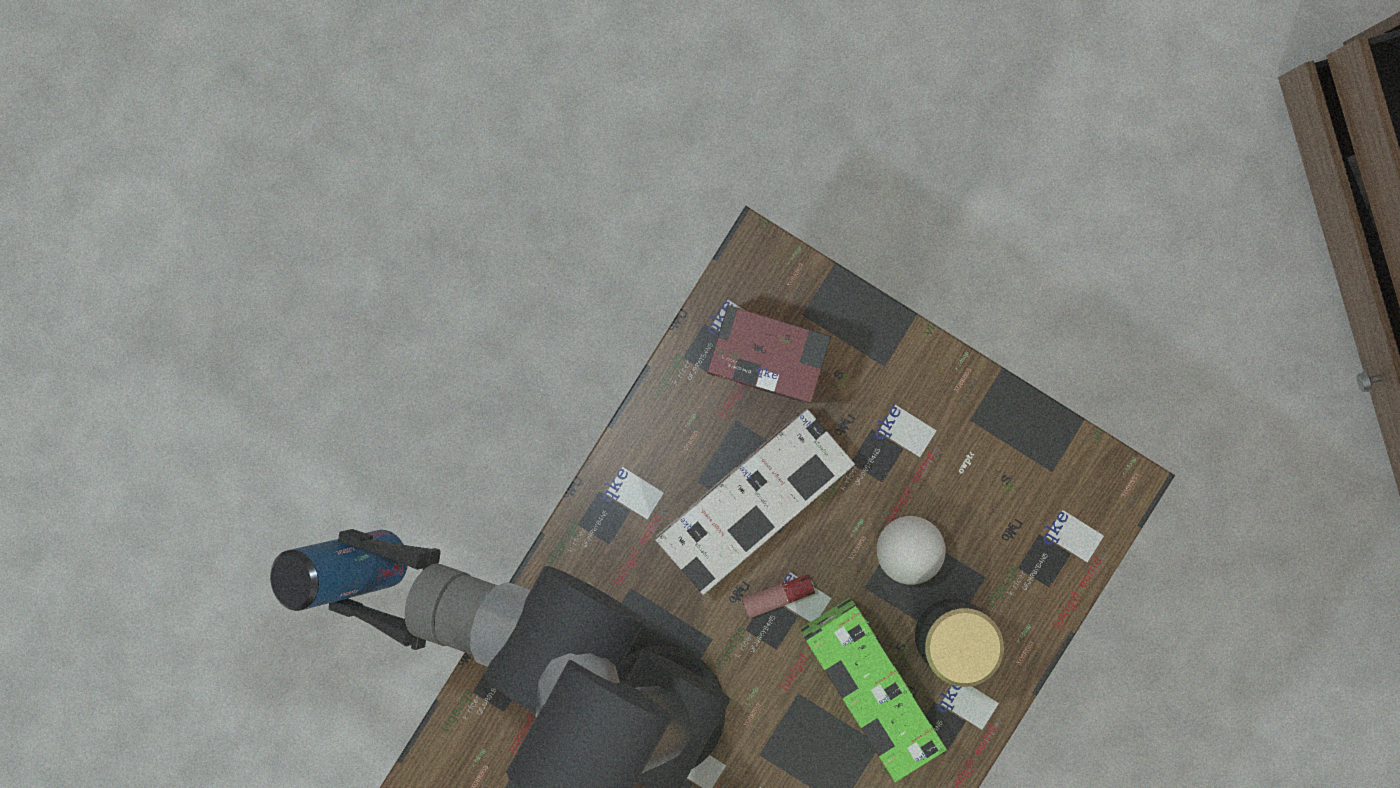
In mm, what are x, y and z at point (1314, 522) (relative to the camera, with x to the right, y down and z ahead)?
(836, 175, 2997)

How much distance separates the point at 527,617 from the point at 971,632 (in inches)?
18.80

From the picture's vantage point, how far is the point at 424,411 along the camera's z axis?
299.7 cm

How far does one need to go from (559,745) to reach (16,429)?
4.994 feet

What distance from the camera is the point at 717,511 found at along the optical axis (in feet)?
6.918

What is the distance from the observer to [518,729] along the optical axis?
2181 millimetres

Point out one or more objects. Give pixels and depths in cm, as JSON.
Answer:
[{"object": "ball", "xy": [911, 550], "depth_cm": 211.4}, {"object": "can", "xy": [332, 572], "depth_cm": 189.5}]

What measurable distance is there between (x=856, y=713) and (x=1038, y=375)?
1.012 m

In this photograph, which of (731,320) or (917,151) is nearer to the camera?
(731,320)

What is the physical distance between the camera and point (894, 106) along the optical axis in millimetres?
2996

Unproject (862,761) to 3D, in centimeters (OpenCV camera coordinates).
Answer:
(16.1, 36.4, 218.1)

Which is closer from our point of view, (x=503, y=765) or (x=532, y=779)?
(x=532, y=779)

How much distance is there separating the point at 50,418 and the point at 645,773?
130.9 cm

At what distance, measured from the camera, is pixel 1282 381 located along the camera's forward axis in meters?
2.997

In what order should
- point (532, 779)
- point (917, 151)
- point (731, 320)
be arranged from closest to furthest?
1. point (532, 779)
2. point (731, 320)
3. point (917, 151)

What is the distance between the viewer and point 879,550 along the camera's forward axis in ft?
7.009

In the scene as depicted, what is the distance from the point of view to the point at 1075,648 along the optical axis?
2.997 meters

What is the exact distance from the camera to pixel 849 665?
209.2 centimetres
